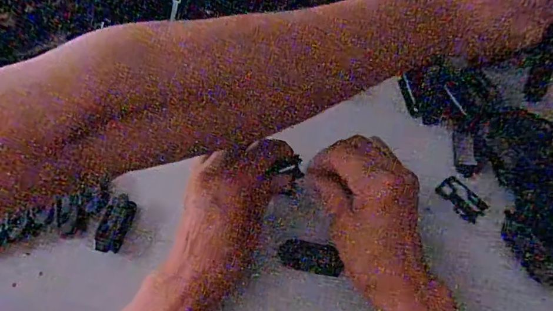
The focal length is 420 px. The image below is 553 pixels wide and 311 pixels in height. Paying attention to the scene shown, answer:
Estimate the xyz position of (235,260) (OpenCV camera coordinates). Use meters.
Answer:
(-0.031, 0.081, 0.323)

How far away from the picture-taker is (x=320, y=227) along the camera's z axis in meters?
0.342

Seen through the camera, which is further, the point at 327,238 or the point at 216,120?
the point at 327,238

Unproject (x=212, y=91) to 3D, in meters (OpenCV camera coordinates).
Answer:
(-0.044, -0.044, 0.291)

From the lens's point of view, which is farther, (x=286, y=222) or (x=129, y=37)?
(x=286, y=222)

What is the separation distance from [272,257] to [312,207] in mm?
51

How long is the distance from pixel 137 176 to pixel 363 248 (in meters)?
0.205

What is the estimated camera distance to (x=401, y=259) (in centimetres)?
34.5

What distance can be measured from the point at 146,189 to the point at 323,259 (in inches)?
6.61

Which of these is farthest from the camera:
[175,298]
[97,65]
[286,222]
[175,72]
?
[286,222]

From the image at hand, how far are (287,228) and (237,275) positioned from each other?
54 mm

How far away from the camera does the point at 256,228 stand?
12.94 inches

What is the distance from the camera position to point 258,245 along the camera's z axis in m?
0.330

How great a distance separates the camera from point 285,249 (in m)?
0.337

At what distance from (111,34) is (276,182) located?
0.160 metres

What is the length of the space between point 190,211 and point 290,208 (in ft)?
0.260

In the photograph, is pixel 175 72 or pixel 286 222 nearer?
pixel 175 72

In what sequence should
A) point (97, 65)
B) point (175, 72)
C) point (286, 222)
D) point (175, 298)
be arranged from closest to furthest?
point (97, 65) < point (175, 72) < point (175, 298) < point (286, 222)

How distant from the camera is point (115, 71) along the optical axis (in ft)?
0.822

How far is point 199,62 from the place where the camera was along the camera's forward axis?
0.278 m

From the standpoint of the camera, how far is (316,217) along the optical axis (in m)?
0.342

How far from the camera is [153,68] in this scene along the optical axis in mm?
265

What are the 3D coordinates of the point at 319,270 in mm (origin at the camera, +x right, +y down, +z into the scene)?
(35, 93, 342)
